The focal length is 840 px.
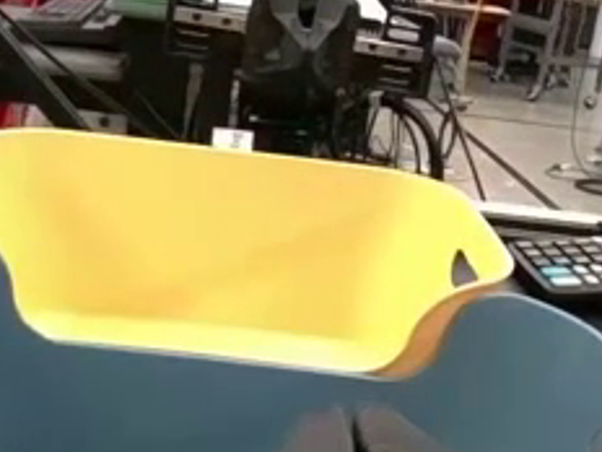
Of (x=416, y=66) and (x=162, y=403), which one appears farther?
(x=416, y=66)

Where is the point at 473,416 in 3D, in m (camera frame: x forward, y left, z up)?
(0.324, -0.066, -0.074)

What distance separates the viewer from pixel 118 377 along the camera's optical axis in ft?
1.10

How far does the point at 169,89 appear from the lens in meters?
1.11

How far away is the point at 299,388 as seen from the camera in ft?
1.07

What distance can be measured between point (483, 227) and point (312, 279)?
0.14 meters

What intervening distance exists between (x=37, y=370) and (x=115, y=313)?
183 mm

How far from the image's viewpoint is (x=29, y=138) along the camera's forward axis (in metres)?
0.49

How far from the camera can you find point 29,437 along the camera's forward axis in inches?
13.71

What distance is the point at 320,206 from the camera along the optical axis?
1.675 feet

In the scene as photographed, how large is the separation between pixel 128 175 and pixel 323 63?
147mm

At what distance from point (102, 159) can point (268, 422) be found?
228 millimetres

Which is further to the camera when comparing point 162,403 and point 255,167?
point 255,167

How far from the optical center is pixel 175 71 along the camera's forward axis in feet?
3.63

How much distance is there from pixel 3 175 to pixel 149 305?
0.12m

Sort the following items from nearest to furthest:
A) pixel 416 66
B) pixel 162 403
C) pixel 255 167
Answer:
1. pixel 162 403
2. pixel 255 167
3. pixel 416 66

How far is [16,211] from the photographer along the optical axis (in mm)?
488

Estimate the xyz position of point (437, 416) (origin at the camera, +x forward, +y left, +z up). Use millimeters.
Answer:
(329, -53, -75)

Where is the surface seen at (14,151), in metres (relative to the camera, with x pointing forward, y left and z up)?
(0.481, 0.165, 0.042)

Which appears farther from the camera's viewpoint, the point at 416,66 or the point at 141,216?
the point at 416,66

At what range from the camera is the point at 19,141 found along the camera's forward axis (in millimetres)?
479

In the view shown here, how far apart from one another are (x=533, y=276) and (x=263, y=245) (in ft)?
0.88

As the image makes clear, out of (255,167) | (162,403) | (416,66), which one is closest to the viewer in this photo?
(162,403)
